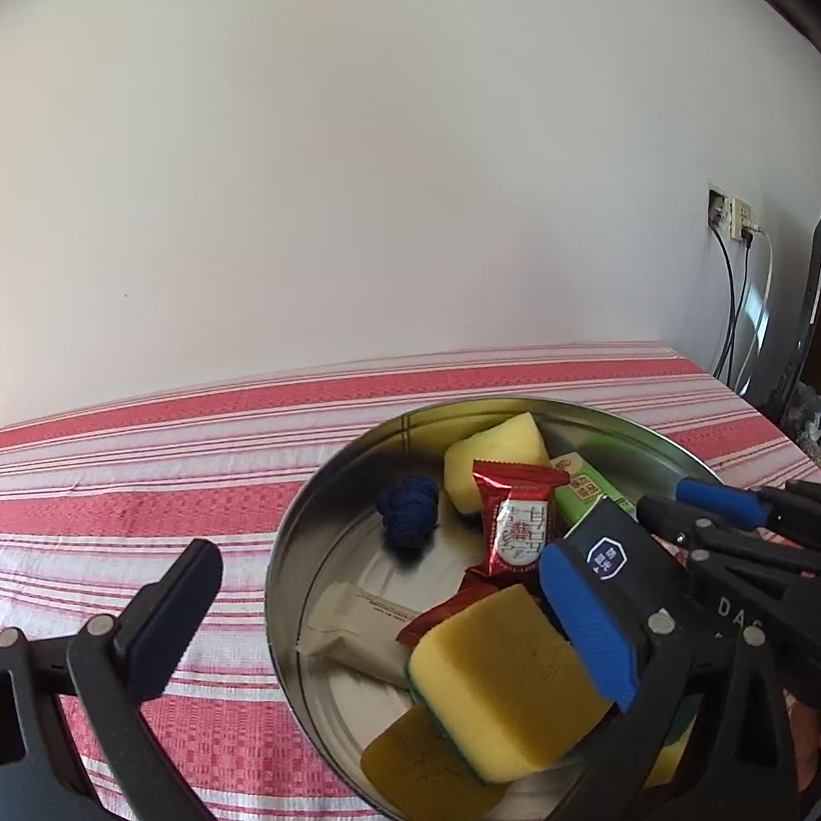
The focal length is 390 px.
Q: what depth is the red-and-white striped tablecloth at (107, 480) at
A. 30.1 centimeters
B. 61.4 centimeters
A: A. 30.1 centimeters
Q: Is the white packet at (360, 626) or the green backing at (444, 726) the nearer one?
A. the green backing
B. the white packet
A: A. the green backing
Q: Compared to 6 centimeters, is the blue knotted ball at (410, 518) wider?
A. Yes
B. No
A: B. No
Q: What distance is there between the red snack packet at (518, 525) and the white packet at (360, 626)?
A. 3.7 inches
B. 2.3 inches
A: A. 3.7 inches
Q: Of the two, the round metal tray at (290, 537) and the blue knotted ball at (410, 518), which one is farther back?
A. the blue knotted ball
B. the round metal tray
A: A. the blue knotted ball
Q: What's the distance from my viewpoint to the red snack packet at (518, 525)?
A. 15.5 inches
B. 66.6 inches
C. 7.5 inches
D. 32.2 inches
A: C. 7.5 inches
